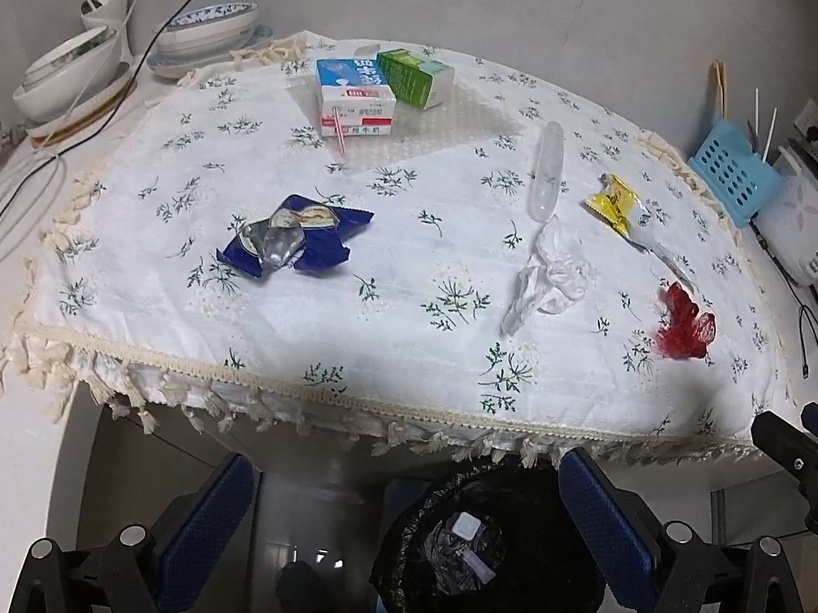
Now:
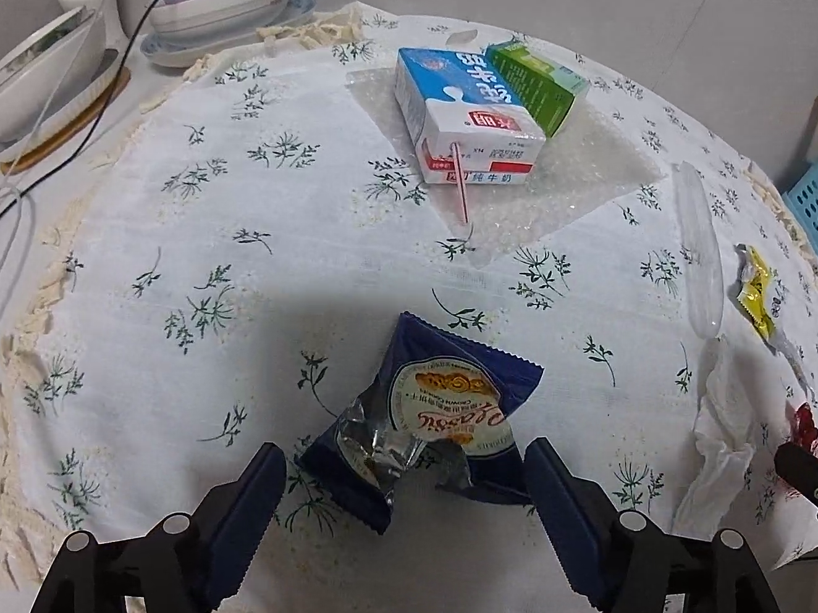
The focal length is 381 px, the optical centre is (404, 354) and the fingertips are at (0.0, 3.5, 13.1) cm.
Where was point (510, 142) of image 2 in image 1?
[371, 103]
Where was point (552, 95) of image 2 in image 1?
[419, 79]
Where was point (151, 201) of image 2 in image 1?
[154, 154]
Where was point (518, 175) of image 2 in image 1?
[383, 126]
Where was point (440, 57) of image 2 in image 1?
[342, 62]
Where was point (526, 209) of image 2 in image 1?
[390, 148]
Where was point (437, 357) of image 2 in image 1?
[306, 207]
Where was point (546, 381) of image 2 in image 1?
[381, 228]
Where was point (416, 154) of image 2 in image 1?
[319, 121]
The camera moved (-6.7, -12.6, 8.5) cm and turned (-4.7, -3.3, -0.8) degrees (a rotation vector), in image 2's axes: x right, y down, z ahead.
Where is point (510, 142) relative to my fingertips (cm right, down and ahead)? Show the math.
Match in image 1: (371, 103)
Lens distortion: too large to triangulate
Depth: about 17.6 cm
Right of the camera: about 5.7 cm
Down from the camera: about -11.4 cm
Offset = (right, down, depth) - fingertips = (5.7, -11.4, 17.6) - (0.0, 3.5, 13.1) = (5.7, -14.9, 4.5) cm
Is that point where the fingertips would close? no
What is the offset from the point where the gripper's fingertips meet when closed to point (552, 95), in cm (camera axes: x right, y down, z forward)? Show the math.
Match in image 1: (419, 79)
Lens distortion: too large to triangulate
Depth: about 20.8 cm
Right of the camera: about 10.4 cm
Down from the camera: about -18.2 cm
Offset = (right, down, depth) - fingertips = (10.4, -18.2, 20.8) - (0.0, 3.5, 13.1) = (10.4, -21.7, 7.7) cm
Is that point where the fingertips would close? no
